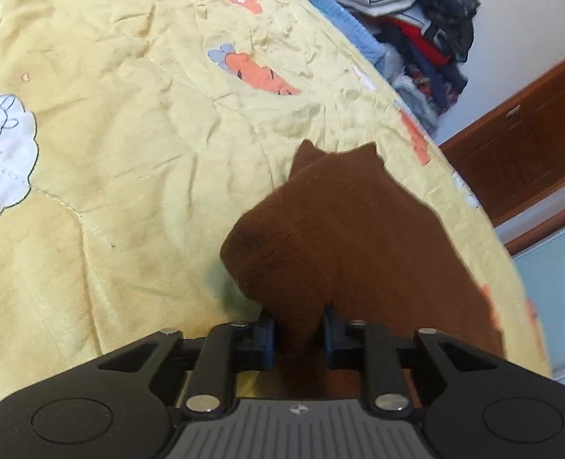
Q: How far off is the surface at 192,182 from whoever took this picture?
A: 0.17 m.
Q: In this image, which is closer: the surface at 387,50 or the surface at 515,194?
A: The surface at 387,50.
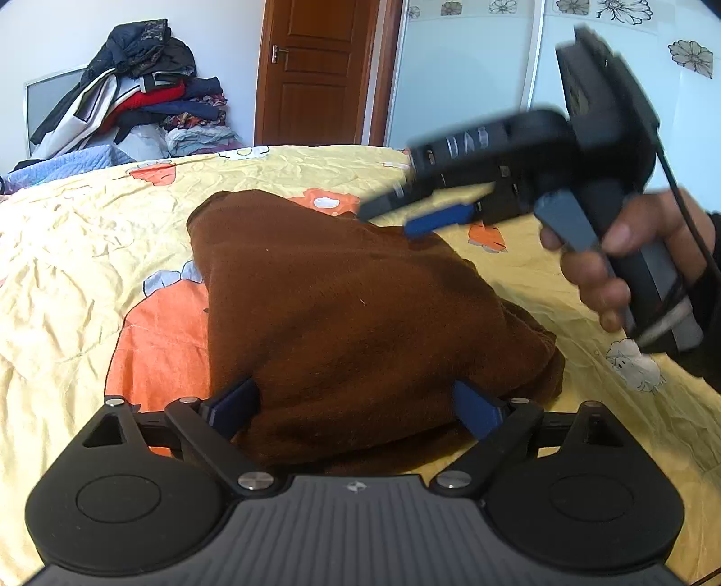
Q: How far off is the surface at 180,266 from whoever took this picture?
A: 0.27 m.
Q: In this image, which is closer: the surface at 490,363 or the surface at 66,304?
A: The surface at 490,363.
